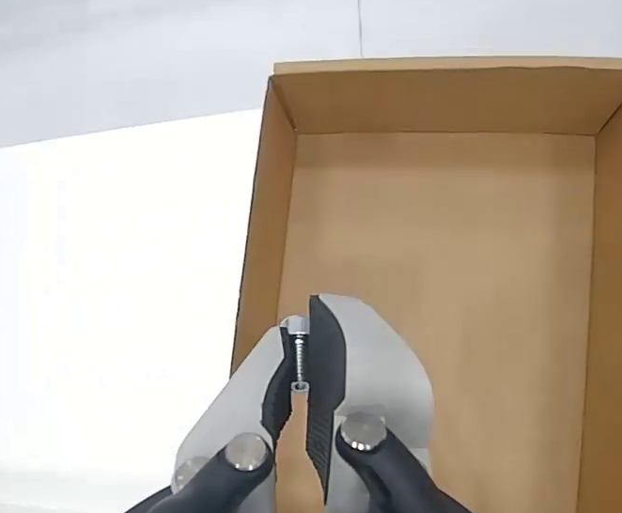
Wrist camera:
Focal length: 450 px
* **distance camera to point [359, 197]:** 33 cm
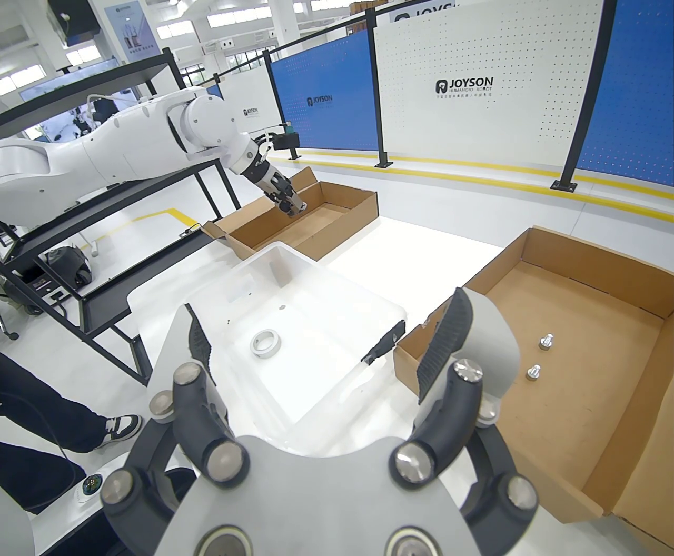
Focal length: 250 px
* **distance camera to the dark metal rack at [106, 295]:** 104 cm
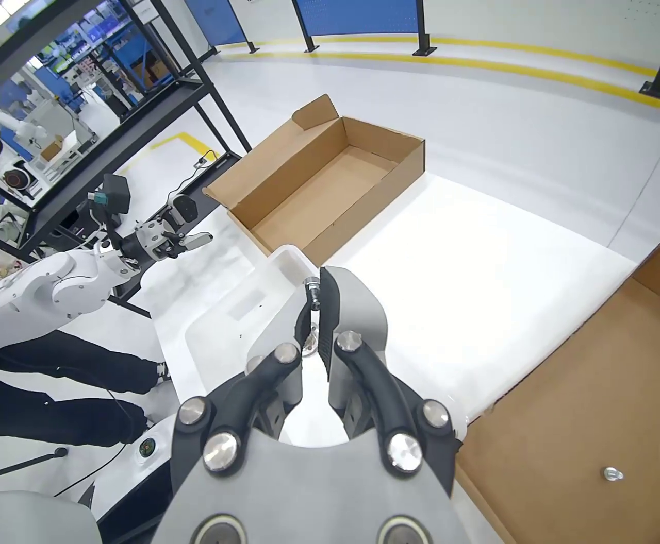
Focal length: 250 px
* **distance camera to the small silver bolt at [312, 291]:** 13 cm
